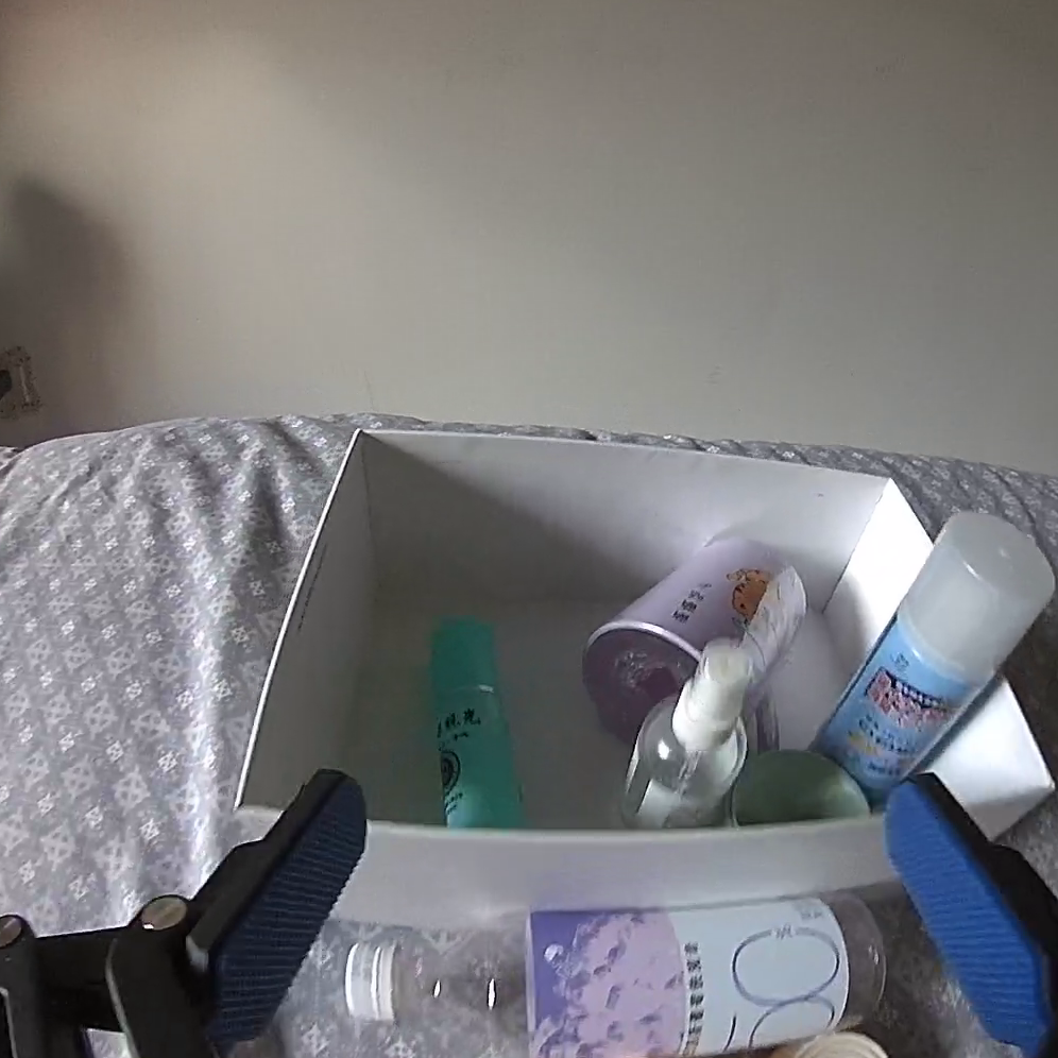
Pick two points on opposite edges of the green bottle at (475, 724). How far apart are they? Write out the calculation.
Real span: about 3.4 cm
Opposite edges: (436, 728), (507, 721)
Apparent span = sqrt((507 - 436)^2 + (728 - 721)^2) = 71 px
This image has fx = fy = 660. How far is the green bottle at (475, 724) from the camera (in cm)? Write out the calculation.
Distance from the camera = focal length * real span / apparent span = 660 * 3.4 / 71 = 31.6 cm
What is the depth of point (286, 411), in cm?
105.4
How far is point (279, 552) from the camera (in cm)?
38.1
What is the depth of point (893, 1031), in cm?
23.0
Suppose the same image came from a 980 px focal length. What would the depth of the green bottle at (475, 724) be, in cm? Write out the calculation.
Distance from the camera = focal length * real span / apparent span = 980 * 3.4 / 71 = 46.9 cm
